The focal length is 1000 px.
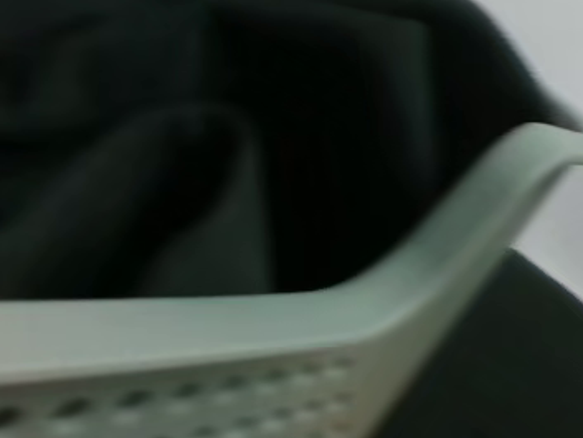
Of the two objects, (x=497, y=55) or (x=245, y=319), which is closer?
(x=245, y=319)

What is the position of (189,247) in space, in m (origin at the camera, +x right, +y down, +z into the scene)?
(-0.014, 0.004, 0.143)

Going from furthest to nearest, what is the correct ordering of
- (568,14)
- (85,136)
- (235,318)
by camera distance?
(568,14)
(85,136)
(235,318)

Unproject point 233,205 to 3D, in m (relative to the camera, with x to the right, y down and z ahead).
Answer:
(-0.009, -0.002, 0.149)

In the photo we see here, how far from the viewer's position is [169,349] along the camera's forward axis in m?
0.13

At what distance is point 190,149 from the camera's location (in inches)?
6.20

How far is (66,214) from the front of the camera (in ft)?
0.48

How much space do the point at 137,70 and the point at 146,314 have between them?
71mm

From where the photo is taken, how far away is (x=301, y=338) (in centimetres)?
14.9

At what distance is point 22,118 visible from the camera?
0.585 feet

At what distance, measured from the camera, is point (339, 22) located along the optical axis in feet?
0.59

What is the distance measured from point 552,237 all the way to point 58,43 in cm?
72.9

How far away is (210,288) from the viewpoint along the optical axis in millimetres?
147

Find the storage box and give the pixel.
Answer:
[161,366]

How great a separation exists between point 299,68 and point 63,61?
4.2cm

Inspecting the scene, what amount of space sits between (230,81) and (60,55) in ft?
0.10

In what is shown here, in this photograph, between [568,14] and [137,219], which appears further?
[568,14]

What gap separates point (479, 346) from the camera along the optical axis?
70.6 centimetres
